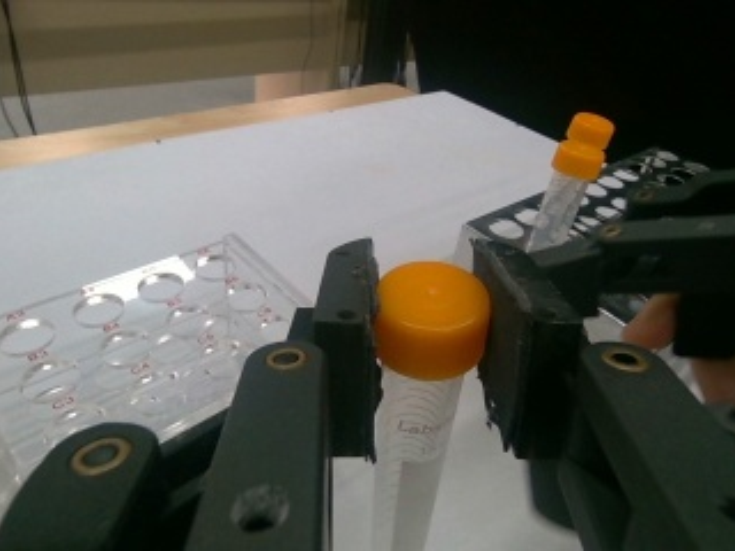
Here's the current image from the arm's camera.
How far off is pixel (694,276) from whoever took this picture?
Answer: Roughly 13.6 cm from the viewpoint.
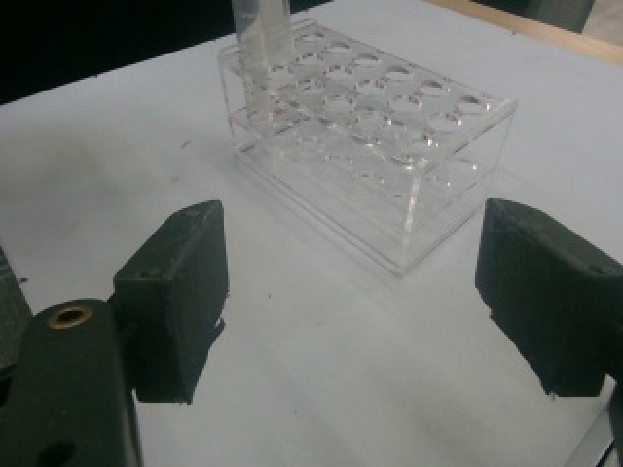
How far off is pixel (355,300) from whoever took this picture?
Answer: Roughly 21.7 cm from the viewpoint.
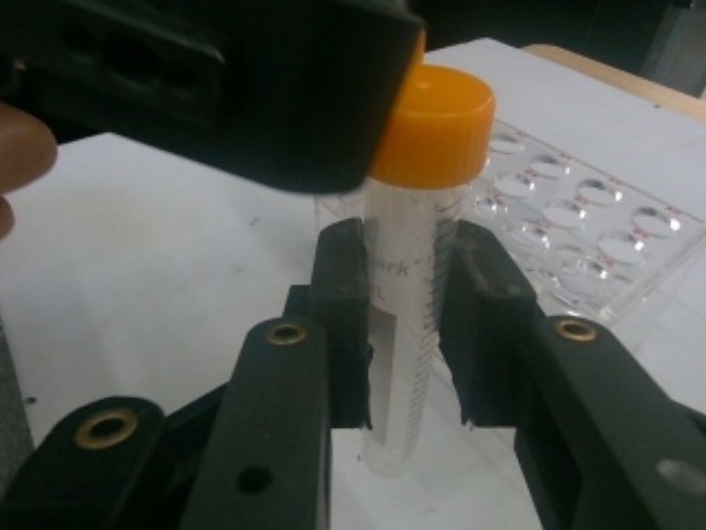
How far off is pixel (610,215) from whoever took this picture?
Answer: Roughly 17.7 cm from the viewpoint.
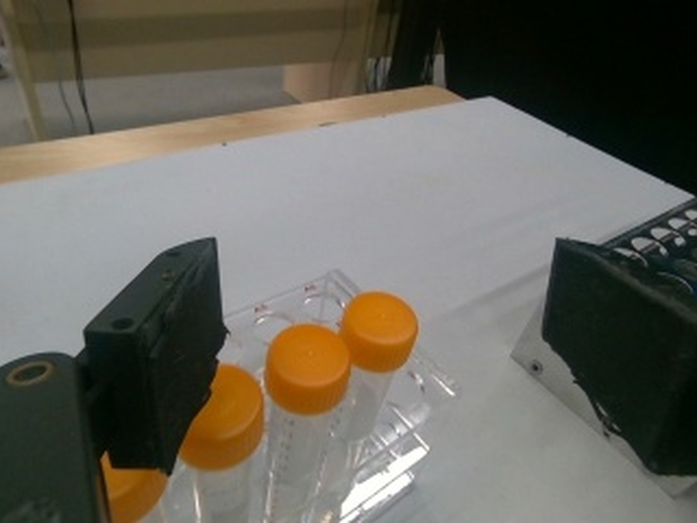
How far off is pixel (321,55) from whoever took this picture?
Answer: Roughly 171.5 cm from the viewpoint.
